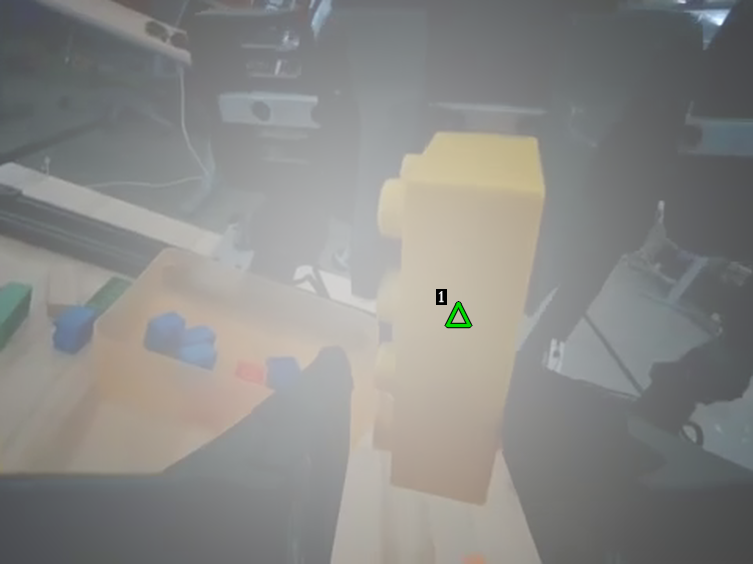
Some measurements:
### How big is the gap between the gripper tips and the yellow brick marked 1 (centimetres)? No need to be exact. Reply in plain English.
Estimated at 3 centimeters.

